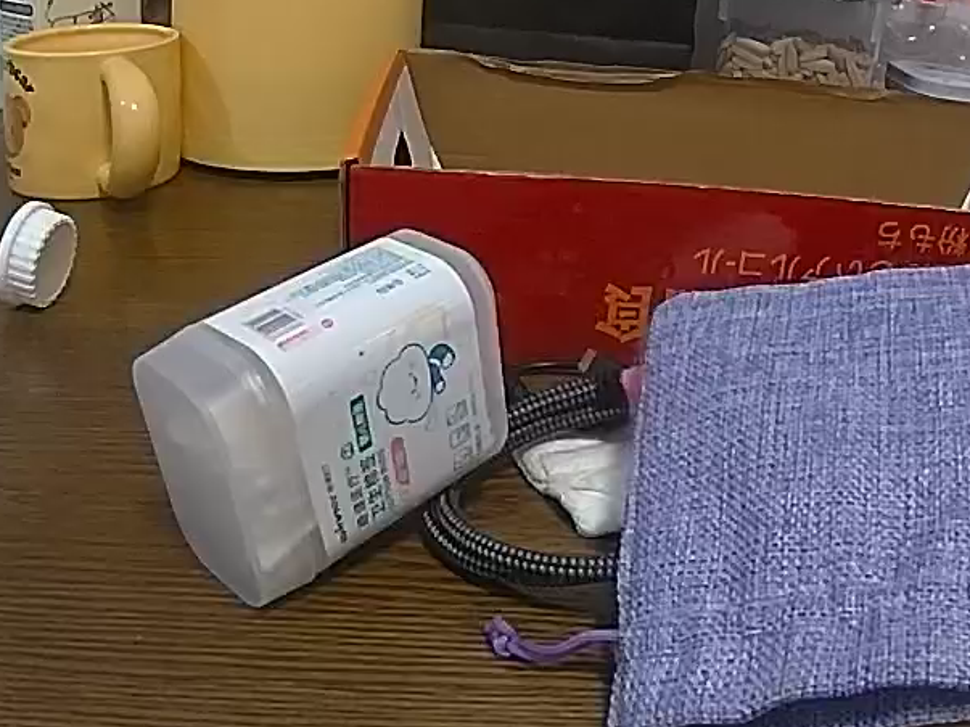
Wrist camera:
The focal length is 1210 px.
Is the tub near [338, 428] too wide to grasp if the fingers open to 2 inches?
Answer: yep
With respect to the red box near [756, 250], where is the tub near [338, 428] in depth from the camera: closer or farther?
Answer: closer
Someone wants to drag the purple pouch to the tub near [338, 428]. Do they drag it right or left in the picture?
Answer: left
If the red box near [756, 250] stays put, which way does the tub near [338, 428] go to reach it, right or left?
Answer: right
